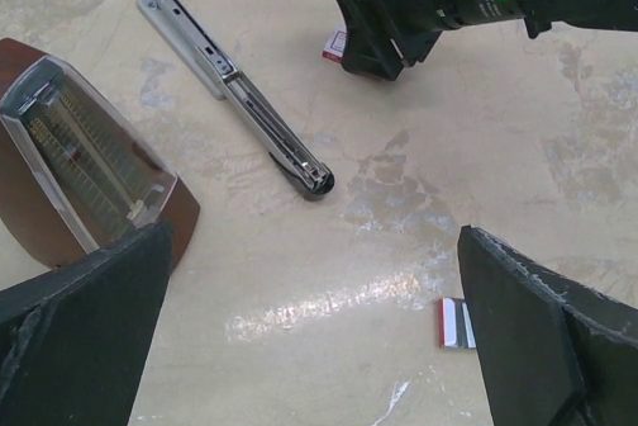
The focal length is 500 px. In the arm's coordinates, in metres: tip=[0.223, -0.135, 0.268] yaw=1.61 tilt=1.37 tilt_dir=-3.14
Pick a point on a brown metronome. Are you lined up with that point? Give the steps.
Brown metronome: pixel (74, 178)
Where the gripper would land, going straight down: (271, 360)
Gap right in the image ≈ -0.114 m
Gap up in the image ≈ 0.065 m
Image right, in the arm's axes = (cos(yaw), sin(yaw)) = (cos(1.61), sin(1.61)) = (-0.039, 0.999)
Image up, in the arm's axes = (-sin(yaw), cos(yaw)) = (-0.999, -0.039)
Move = gap right * image right + gap up * image up = -0.114 * (-0.039, 0.999) + 0.065 * (-0.999, -0.039) = (-0.060, -0.116) m
Target = tip + move = (0.223, -0.135) + (-0.060, -0.116) = (0.163, -0.251) m
Length of the move = sqrt((-0.060)^2 + (-0.116)^2) = 0.131 m
Lined up (within 0.02 m)? 0.131 >= 0.02, so no
